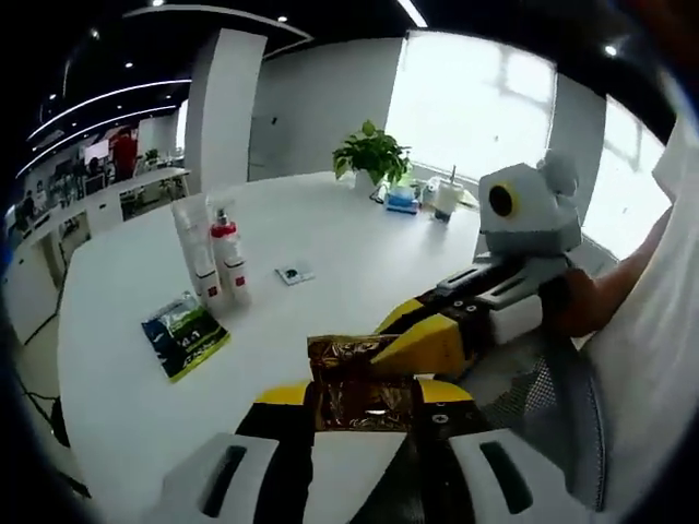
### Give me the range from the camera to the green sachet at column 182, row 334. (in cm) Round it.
25 centimeters.

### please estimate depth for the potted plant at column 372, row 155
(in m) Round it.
0.97 meters.

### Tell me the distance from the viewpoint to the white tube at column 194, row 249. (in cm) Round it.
26 centimeters.

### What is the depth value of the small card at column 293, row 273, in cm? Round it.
43 centimeters.

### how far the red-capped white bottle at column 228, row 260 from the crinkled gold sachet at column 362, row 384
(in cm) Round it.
27 centimeters.

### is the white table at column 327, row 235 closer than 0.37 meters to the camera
No.

